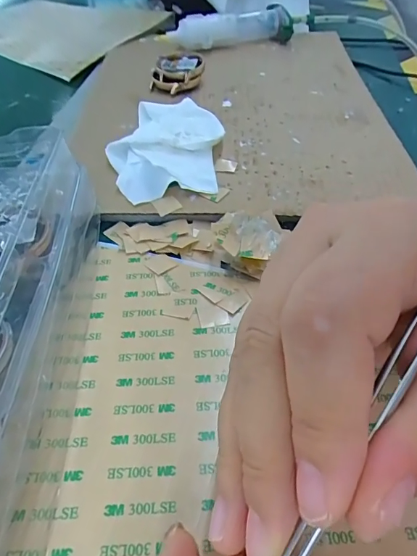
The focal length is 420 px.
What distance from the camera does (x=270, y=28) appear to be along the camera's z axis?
0.461 m

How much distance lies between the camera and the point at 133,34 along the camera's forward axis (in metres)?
0.475

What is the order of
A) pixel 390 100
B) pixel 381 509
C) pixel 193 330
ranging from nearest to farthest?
pixel 381 509, pixel 193 330, pixel 390 100

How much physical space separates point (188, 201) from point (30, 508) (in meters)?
0.181

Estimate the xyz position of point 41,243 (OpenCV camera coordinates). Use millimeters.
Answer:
(-87, -18, 218)

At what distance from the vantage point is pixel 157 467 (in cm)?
16.6

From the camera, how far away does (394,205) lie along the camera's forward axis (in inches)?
4.24

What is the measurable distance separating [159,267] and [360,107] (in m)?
0.244

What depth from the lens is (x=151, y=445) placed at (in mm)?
172

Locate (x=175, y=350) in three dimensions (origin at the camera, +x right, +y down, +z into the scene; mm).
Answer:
(-16, 35, 202)

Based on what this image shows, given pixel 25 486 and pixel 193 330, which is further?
pixel 193 330

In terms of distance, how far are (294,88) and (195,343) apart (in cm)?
27.9

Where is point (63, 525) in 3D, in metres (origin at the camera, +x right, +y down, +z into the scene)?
(-0.052, 0.089, 0.152)

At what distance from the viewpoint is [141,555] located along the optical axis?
14.5 centimetres

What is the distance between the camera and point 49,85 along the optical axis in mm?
426

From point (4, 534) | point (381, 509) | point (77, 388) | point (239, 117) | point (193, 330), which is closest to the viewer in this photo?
point (381, 509)

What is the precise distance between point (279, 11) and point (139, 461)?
0.476 metres

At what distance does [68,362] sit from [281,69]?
34.7 centimetres

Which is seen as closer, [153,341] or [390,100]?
[153,341]

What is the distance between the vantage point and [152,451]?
17.0 centimetres

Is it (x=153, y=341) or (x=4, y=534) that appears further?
(x=153, y=341)

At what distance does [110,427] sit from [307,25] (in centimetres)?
47.9

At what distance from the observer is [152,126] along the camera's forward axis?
1.007 feet
